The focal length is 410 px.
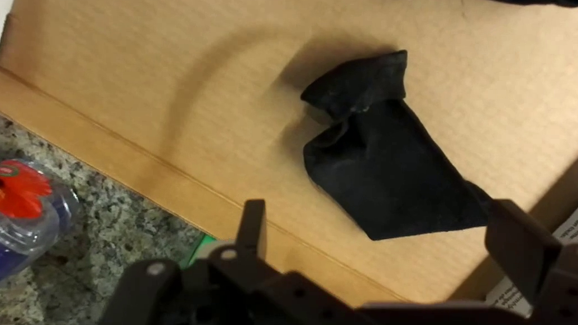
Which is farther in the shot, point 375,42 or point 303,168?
point 303,168

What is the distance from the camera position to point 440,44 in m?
0.252

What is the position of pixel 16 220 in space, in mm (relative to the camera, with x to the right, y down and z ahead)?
(-164, 35, 251)

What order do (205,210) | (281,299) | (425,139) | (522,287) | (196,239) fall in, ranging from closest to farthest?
(281,299)
(522,287)
(425,139)
(205,210)
(196,239)

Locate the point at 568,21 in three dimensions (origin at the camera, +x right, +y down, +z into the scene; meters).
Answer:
(0.166, -0.084, 0.241)

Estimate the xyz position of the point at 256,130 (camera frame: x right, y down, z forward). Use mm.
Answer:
(-22, -21, 280)

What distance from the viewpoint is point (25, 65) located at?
0.927 feet

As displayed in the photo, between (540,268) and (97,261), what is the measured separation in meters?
0.308

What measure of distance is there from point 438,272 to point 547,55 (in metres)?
0.163

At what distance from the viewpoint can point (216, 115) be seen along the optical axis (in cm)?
28.0

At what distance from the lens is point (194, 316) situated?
113 mm

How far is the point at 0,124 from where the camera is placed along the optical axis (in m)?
0.298

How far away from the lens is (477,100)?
0.260 m

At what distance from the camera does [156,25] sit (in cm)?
26.7

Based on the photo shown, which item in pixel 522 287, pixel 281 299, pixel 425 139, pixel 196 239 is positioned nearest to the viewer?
pixel 281 299

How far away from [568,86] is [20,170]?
35.8 cm

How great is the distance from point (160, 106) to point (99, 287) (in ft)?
0.533

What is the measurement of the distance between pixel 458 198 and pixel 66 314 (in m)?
0.288

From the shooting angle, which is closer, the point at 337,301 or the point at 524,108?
the point at 337,301

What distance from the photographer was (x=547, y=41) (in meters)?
0.245

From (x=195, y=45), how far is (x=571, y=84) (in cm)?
23.8

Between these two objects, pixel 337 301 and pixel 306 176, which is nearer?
pixel 337 301

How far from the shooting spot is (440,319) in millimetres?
89
